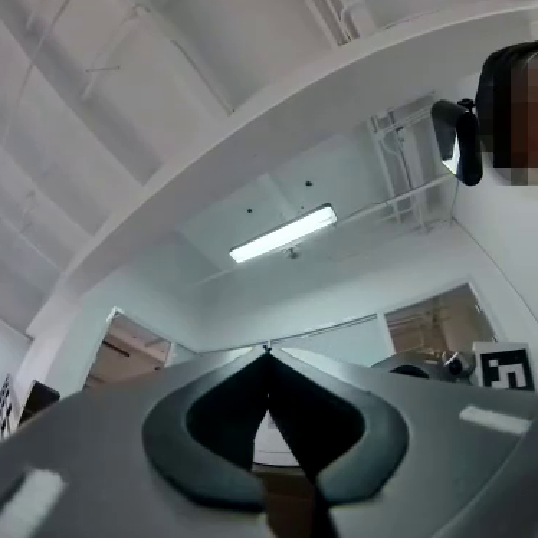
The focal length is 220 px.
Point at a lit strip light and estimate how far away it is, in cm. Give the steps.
Location: (282, 235)
Edge pixels: (234, 260), (334, 212)
Span in the image = √((334 - 234)² + (260 - 212)²) = 111 px
True span ≈ 119.0 cm
Distance = focal length × true span / span in the image = 220 × 119.0 / 111 = 235.9 cm
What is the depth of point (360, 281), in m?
2.466
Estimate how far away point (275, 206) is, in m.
2.882
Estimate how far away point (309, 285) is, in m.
2.839
